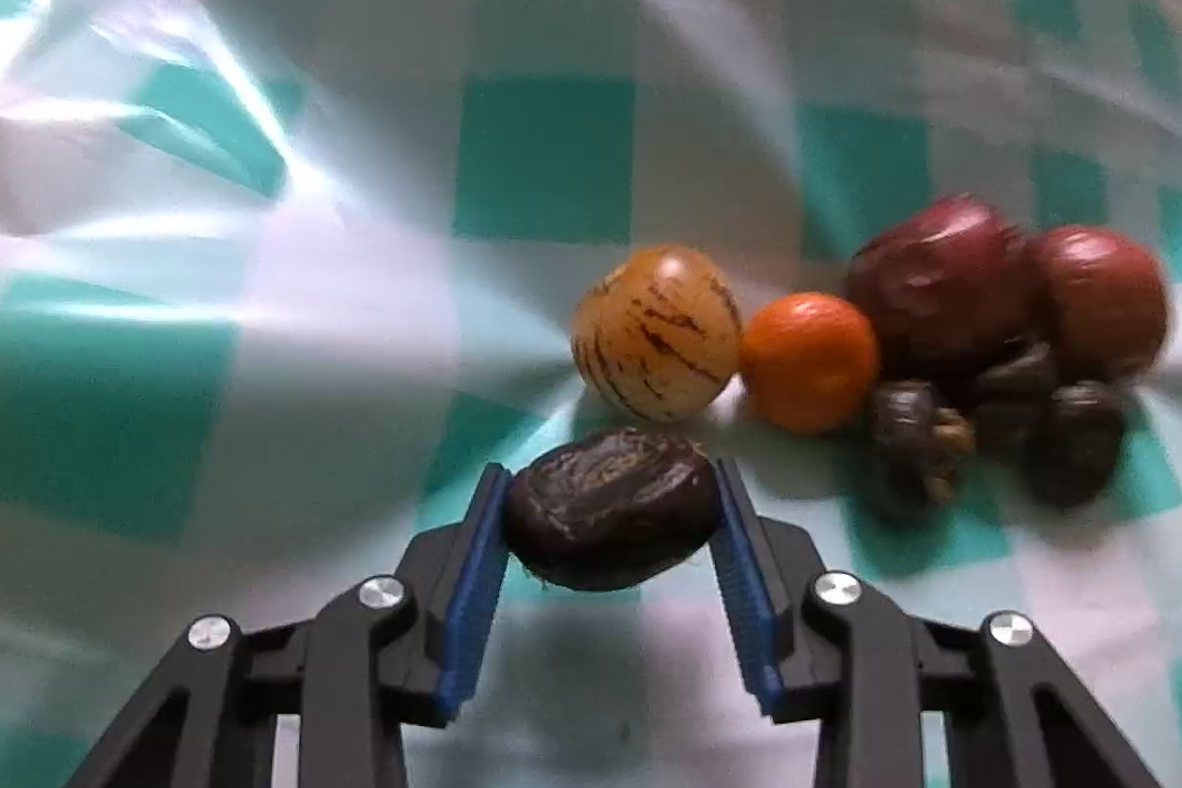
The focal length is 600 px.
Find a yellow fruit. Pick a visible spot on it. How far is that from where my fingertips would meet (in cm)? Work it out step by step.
Where the fingertips would meet: at (613, 489), depth ≈ 13.1 cm
Yellow fruit: at (655, 336), depth ≈ 14.2 cm
Forward = object depth − fingertip depth = 14.2 − 13.1 = 1.1 cm
Right of the fingertips ≈ 1.0 cm
Down from the fingertips ≈ -3.4 cm
Distance = √(forward² + right² + down²) = √(1.1² + 1.0² + (-3.4)²) = 3.7 cm
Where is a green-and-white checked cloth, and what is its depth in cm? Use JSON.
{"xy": [230, 218], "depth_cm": 13.3}
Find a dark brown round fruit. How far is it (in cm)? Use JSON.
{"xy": [1101, 284], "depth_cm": 14.2}
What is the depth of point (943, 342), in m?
0.15
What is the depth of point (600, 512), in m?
0.10
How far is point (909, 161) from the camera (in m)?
0.20
